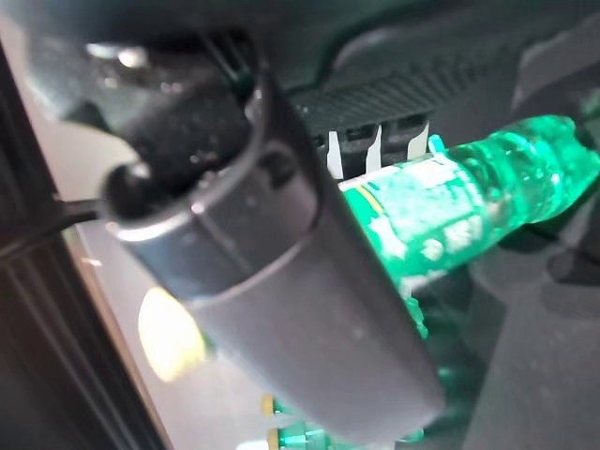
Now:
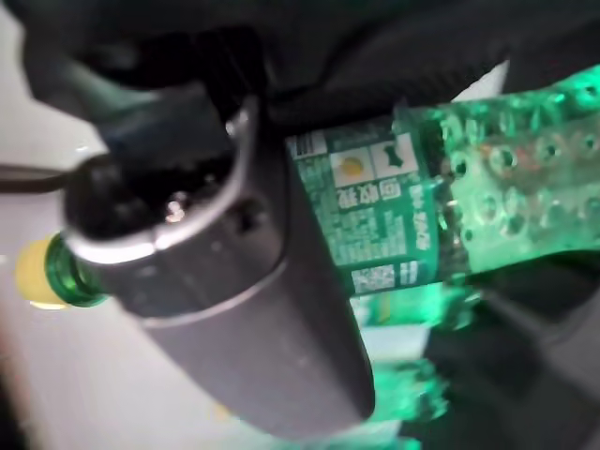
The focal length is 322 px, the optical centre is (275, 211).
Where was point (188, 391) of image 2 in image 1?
[239, 406]
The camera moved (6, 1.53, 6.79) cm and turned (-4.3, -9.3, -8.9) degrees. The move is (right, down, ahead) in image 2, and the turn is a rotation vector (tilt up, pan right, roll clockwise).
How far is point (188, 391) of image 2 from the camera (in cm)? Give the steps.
In image 1: (239, 406)
Lens distortion: small
Without the rotation = (239, 406) rotated by (4.3, 9.3, 8.9) degrees = (265, 369)
Disparity in x = 265 − 188 = 77 px
Pixels from centre = 265 − 275 = -10 px
Depth = (focal length × move right − pixels from centre × move ahead) ÷ disparity = (322 × 6 − (-10) × 6.79) ÷ 77 = (1932 − (-67.9)) ÷ 77 = 1999.9 ÷ 77 = 26.0 cm
